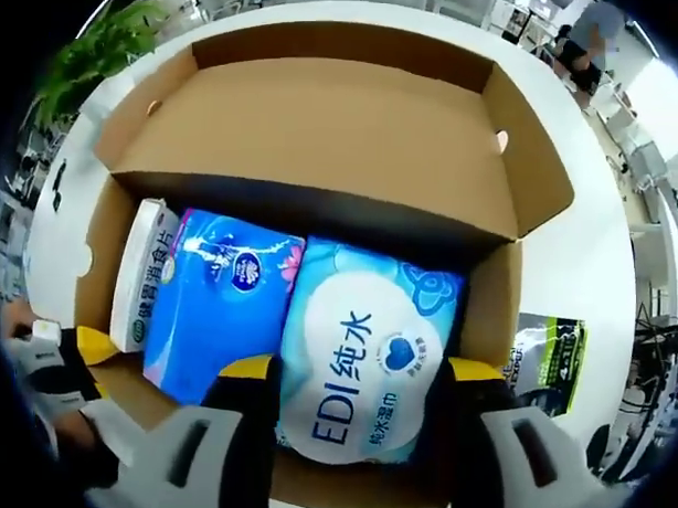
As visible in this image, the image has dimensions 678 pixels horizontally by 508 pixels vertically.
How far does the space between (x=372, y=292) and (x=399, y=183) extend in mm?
55

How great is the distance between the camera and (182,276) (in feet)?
0.406

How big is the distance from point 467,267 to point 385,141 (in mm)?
89

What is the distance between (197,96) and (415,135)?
0.593 ft

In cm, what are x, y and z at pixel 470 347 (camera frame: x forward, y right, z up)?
(10.6, 7.2, -5.1)

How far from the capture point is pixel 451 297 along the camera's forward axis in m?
0.118

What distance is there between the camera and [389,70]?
0.479 ft

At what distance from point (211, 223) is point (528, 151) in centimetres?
19.4

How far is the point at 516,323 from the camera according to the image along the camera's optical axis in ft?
0.268

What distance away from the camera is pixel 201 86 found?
144 millimetres

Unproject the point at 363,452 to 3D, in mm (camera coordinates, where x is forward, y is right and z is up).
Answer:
(95, 12, -111)

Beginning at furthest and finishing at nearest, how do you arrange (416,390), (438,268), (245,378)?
(438,268) > (416,390) > (245,378)

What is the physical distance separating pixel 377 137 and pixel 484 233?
7.6 centimetres

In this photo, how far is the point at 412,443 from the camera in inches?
3.74

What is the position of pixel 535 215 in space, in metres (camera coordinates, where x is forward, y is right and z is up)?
(0.083, 0.095, 0.019)

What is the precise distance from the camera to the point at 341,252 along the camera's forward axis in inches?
4.90

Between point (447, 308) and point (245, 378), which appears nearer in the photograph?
point (245, 378)

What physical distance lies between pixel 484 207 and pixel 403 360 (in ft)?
0.289

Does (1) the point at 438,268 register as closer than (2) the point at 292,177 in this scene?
No

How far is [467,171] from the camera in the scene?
0.354ft

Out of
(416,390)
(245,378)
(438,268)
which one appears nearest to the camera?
(245,378)

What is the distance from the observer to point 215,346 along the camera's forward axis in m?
0.115

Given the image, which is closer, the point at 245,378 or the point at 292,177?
the point at 245,378
